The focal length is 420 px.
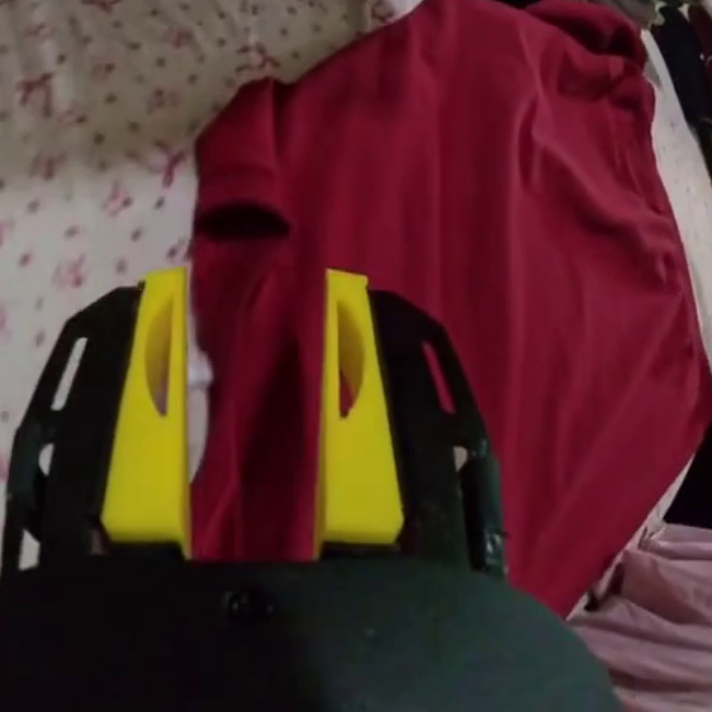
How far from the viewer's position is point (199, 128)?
7.26 inches

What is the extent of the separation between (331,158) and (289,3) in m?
0.124

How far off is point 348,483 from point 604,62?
47.9 cm

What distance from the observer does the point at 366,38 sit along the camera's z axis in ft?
0.728

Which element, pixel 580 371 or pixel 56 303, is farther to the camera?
pixel 580 371

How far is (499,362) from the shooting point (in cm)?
27.1

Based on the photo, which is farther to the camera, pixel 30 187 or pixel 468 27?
pixel 468 27

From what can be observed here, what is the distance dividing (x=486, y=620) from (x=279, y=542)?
6.27 inches

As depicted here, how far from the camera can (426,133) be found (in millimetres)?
250

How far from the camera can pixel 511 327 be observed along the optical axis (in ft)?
0.908

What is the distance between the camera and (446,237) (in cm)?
25.3

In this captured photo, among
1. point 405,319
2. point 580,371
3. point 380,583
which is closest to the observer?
point 380,583

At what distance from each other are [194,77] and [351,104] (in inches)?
3.60

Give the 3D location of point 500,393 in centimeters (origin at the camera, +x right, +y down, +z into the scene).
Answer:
(9.3, 2.6, 27.0)

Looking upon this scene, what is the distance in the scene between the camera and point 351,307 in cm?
10.6

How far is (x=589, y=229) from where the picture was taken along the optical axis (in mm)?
332

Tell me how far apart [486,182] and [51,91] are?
0.900 feet

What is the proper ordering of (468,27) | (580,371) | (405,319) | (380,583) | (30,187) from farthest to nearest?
(580,371) > (468,27) > (30,187) > (405,319) > (380,583)

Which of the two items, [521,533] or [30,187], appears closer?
[30,187]

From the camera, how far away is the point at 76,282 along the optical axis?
15.7 centimetres

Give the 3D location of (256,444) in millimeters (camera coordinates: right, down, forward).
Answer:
(-45, 42, 194)

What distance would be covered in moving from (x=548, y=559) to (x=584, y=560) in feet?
0.201

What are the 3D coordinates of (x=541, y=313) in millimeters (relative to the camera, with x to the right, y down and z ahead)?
(133, -26, 294)
